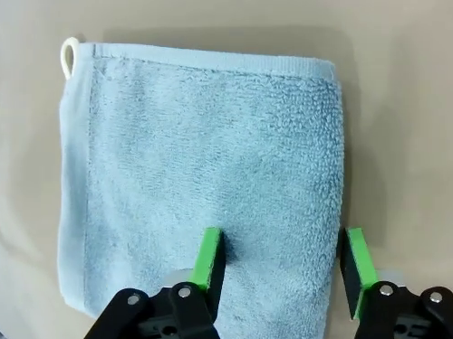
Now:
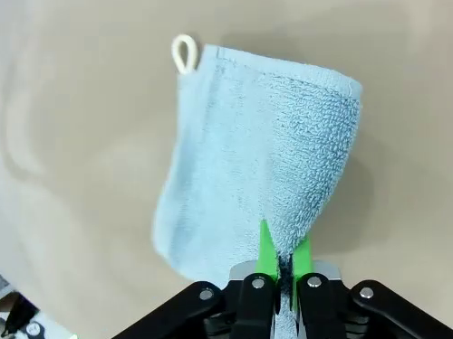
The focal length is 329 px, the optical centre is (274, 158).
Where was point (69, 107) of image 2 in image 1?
[51, 176]
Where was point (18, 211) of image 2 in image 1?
[14, 284]
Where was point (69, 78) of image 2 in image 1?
[46, 137]
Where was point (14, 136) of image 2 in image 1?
out of view
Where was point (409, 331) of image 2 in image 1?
on the gripper
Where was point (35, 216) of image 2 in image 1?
[33, 295]
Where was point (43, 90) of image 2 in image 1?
[18, 150]
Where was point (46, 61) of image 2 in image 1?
[18, 111]
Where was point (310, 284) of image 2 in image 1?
on the gripper
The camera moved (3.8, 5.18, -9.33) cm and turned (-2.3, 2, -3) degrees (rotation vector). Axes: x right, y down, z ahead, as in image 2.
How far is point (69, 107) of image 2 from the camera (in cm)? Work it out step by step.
Match in image 1: (51, 176)
Lens distortion: too large to triangulate
Depth by eye ≈ 30.3 cm
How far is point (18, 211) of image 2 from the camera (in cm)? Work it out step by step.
Match in image 1: (14, 284)
Lens distortion: too large to triangulate
Depth by eye ≈ 39.5 cm
